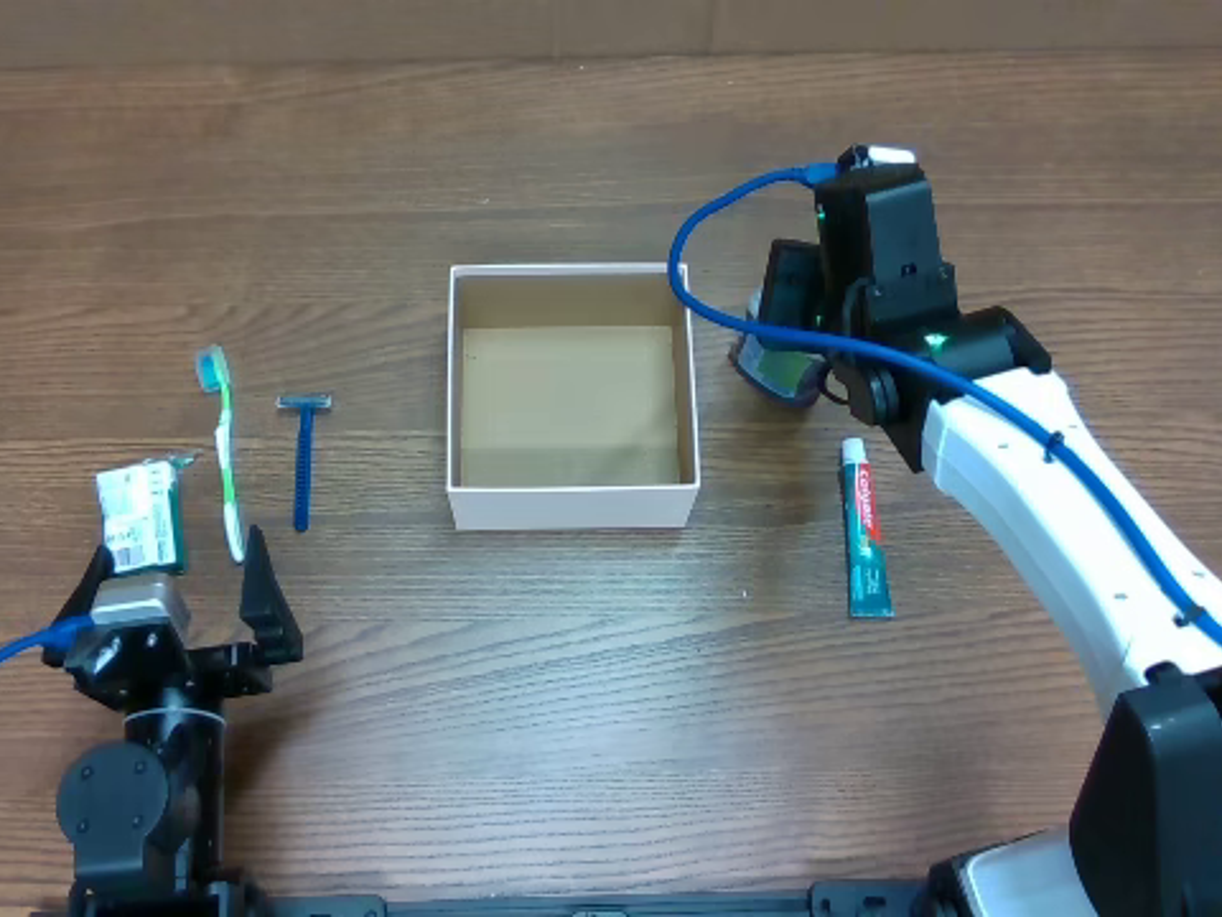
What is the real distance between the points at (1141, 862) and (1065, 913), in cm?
14.6
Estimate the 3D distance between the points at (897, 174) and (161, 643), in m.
0.500
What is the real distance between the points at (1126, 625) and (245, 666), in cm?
47.3
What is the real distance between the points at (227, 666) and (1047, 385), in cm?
47.3
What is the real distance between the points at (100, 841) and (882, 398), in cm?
44.9
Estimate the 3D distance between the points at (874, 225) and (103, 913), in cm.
56.5
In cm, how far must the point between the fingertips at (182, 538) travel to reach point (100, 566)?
5.2
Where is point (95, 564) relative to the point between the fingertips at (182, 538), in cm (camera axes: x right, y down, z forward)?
-4.9, 1.5, -1.7
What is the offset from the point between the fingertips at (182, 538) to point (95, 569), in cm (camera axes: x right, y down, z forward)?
-4.8, 1.8, -2.1
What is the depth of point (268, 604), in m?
0.692
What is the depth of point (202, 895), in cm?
64.8
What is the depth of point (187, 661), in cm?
68.2
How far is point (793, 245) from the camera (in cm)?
75.8
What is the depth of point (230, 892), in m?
0.646
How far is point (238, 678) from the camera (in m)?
0.707
